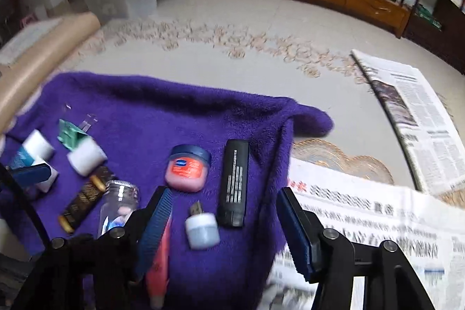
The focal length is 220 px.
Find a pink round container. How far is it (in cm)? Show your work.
Pixel: (189, 162)
Opposite edges: (181, 190), (194, 145)
Span in pixels = √((194 − 181)² + (190 − 145)²) = 47 px
Physical span ≈ 3.9 cm
Distance from the camera = focal length × physical span / span in pixels = 220 × 3.9 / 47 = 18.3 cm
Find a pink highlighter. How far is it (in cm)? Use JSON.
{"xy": [156, 277], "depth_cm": 12.6}
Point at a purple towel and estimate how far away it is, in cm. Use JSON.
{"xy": [145, 116], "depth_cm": 22.8}
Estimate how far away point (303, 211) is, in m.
0.089
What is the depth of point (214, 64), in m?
0.288
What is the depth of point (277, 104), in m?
0.187
